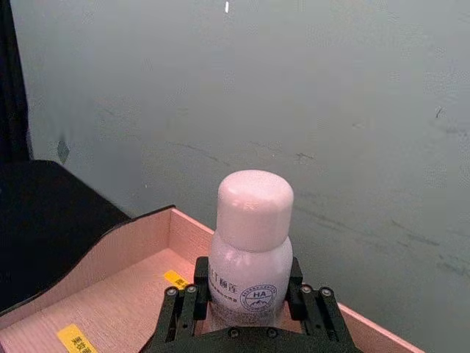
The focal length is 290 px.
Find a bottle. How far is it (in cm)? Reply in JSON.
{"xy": [250, 257], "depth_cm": 12.3}
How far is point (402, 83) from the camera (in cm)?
24.0
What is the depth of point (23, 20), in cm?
70.5
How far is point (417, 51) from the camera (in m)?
0.230
